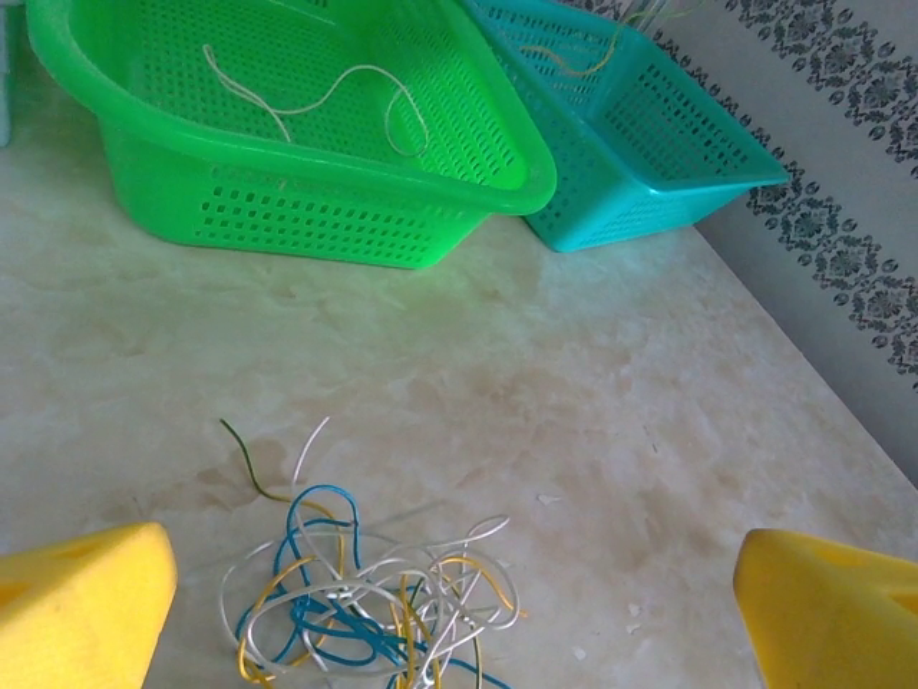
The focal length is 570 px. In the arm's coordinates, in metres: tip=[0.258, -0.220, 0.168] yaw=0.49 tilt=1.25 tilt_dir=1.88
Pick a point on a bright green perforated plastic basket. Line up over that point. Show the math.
Bright green perforated plastic basket: pixel (205, 168)
Spot straight below the gripper: below the image
Offset right in the image ≈ -0.080 m
Offset up in the image ≈ 0.182 m
Image right, in the arm's axes = (cos(yaw), sin(yaw)) = (cos(0.49), sin(0.49)) = (0.882, 0.471)
Image up, in the arm's axes = (-sin(yaw), cos(yaw)) = (-0.471, 0.882)
Move = offset right · image right + offset up · image up = -0.080 · (0.882, 0.471) + 0.182 · (-0.471, 0.882) = (-0.156, 0.123) m
New position = tip + move = (0.258, -0.220) + (-0.156, 0.123) = (0.102, -0.097) m
Length of the move = √((-0.156)² + 0.123²) = 0.199 m
Already lined up (within 0.02 m)? 0.199 ≥ 0.02, so no
